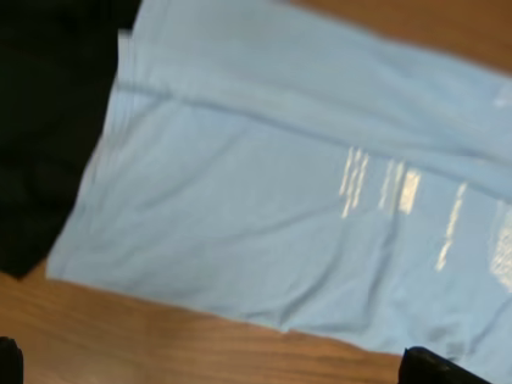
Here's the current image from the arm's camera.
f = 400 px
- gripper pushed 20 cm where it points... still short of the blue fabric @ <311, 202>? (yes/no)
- yes
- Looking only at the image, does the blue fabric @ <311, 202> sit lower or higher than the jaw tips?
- higher
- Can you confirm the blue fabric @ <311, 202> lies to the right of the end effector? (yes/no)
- yes
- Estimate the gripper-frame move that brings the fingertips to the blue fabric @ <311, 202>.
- right 10.0 cm, then down 9.1 cm, then forward 30.3 cm
